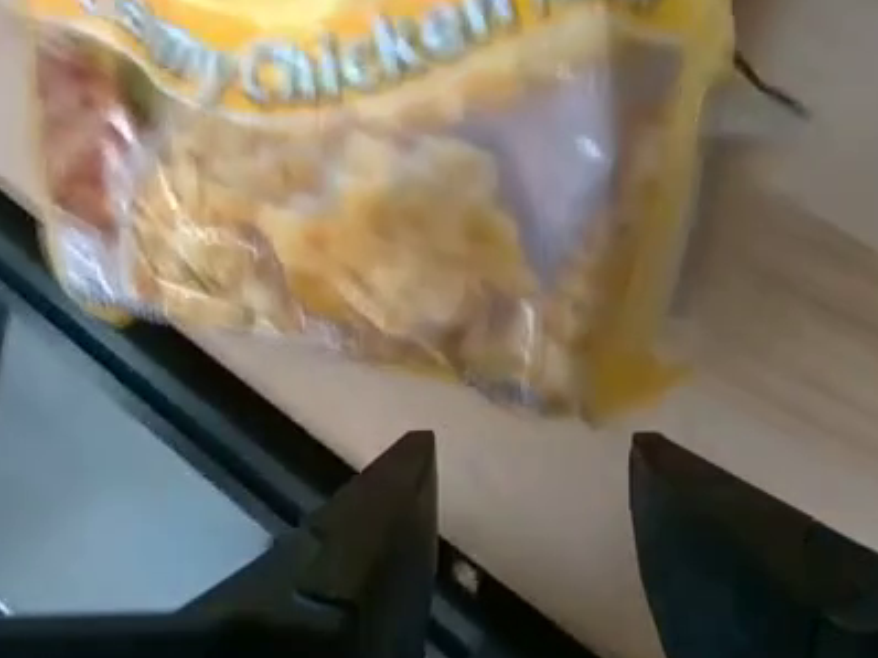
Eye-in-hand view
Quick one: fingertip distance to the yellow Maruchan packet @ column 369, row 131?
5.7 cm

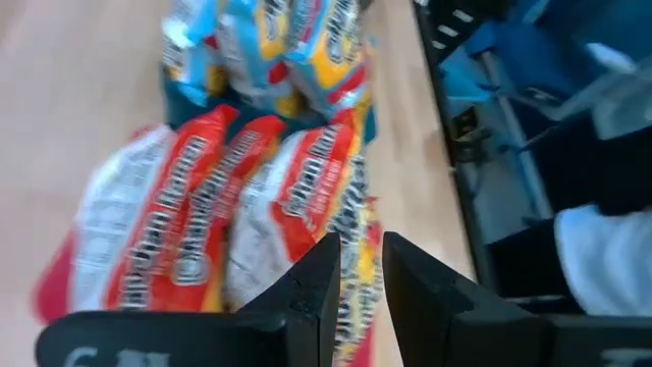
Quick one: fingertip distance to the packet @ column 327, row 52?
16.6 cm

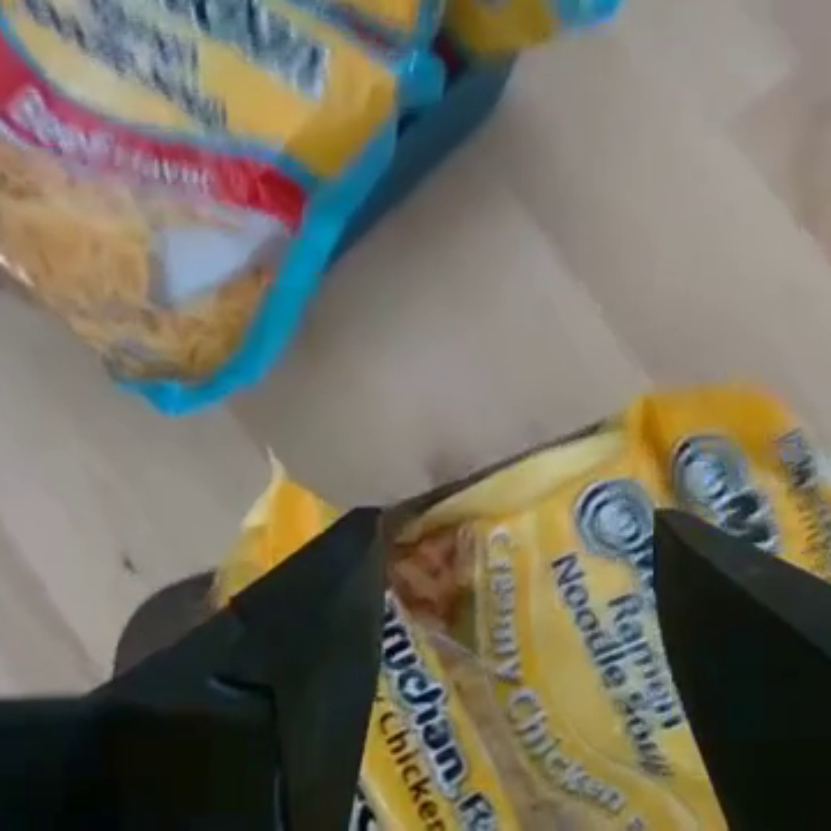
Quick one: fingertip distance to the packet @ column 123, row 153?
15.1 cm

